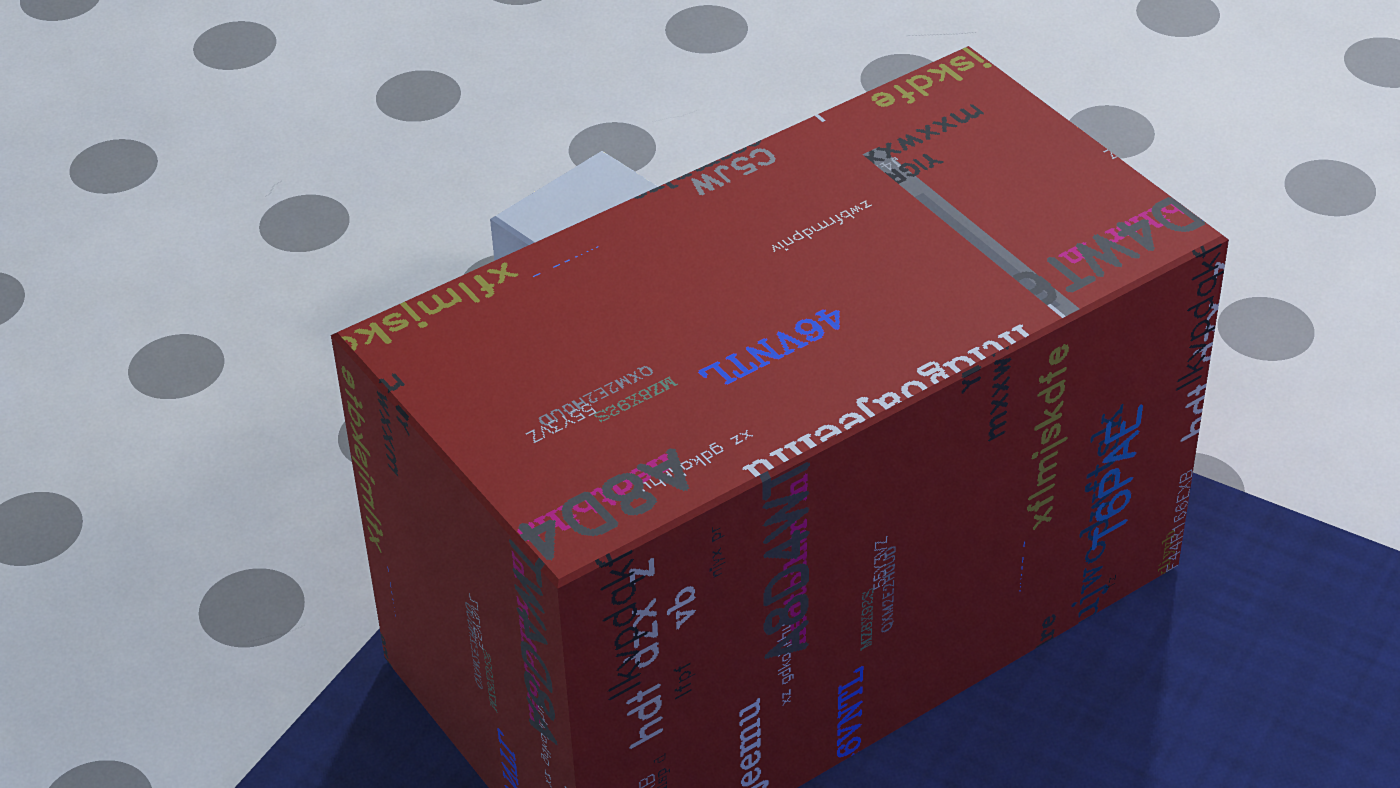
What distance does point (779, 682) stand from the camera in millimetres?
403

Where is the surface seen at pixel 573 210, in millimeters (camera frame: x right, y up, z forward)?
(-24, 35, 491)

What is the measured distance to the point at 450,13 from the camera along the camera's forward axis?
0.59 m

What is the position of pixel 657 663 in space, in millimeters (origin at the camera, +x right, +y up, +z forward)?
(-6, -40, 380)

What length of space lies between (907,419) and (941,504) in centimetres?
2.4

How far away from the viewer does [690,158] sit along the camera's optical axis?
1.813 ft

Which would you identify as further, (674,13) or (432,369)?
(674,13)

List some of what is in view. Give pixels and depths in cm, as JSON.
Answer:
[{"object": "box", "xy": [784, 441], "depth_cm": 37.4}]

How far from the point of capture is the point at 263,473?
0.49 metres

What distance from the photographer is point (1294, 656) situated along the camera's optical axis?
444 mm

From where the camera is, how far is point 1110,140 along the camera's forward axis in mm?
554

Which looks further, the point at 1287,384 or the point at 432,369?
the point at 1287,384

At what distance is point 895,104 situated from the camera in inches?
17.03

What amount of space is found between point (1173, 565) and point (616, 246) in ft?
0.40

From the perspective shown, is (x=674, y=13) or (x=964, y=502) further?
(x=674, y=13)

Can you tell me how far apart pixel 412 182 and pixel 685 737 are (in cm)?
19.2

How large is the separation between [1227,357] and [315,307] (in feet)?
0.60

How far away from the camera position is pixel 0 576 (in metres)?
0.47
